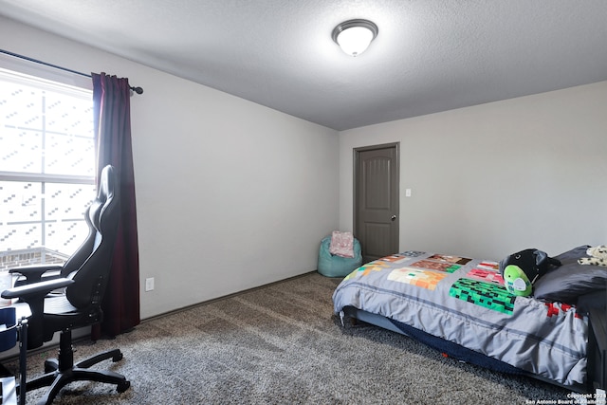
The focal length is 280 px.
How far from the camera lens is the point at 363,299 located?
2426 millimetres

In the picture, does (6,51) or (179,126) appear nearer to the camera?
(6,51)

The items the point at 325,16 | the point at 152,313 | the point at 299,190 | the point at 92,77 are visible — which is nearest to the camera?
the point at 325,16

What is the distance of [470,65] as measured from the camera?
262 centimetres

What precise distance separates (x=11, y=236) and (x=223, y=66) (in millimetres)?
2156

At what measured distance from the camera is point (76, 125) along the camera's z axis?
7.82ft

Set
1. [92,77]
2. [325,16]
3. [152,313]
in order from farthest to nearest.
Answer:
1. [152,313]
2. [92,77]
3. [325,16]

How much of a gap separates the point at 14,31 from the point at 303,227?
3521mm

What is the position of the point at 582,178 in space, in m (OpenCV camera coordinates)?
(3.02, -0.26, 3.04)

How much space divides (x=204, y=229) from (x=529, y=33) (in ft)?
11.0

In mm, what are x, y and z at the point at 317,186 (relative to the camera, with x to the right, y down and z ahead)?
(225, -264, 4613)

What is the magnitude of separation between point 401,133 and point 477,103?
40.7 inches

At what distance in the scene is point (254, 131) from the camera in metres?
3.64

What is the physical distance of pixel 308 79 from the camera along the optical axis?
292 centimetres

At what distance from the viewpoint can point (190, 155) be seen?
299 centimetres

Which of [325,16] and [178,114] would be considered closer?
[325,16]

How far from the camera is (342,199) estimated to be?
5.01 meters

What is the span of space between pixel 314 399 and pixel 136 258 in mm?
1880

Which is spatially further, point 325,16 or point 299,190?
point 299,190

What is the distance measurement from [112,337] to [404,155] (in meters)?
4.12

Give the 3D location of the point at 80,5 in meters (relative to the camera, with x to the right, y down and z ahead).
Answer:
(-1.46, -1.29, 1.84)

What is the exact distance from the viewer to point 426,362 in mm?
2037

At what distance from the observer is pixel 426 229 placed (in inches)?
162
